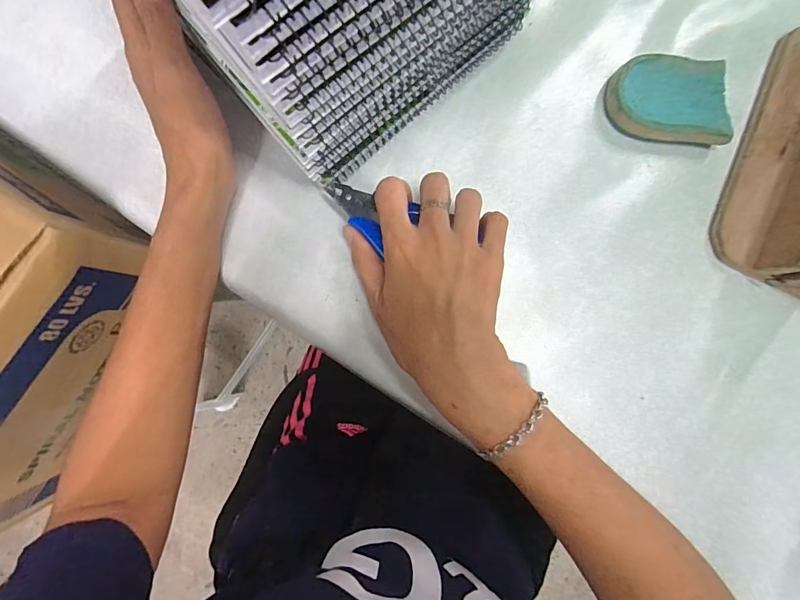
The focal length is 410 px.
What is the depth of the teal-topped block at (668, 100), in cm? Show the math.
Edges: (602, 100), (725, 100)
Real size ~ 9.2 cm
Size in pixels = 725 - 602 = 123 px
Distance = focal length * real size / size in pixels = 410 * 9.2 / 123 = 30.7 cm
